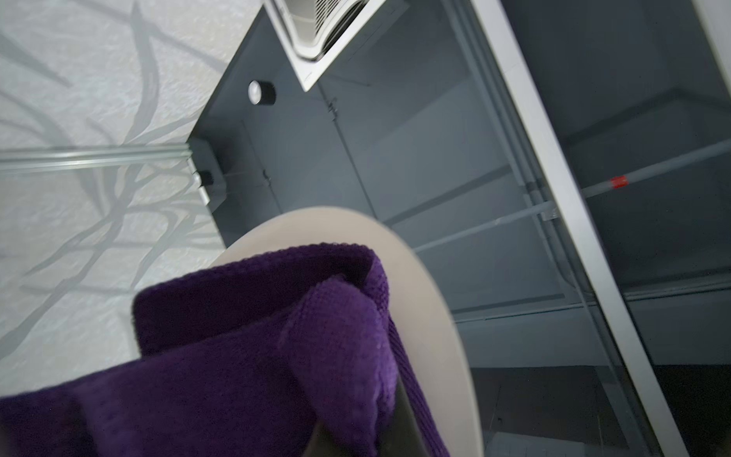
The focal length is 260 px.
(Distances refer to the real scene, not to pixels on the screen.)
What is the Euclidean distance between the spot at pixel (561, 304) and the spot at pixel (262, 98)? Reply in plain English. About 8 feet apart.
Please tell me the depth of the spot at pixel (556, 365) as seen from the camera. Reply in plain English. It's 6 feet away.
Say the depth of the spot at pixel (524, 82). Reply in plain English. 4 feet or so.
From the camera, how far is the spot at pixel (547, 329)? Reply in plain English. Roughly 6 feet from the viewpoint.
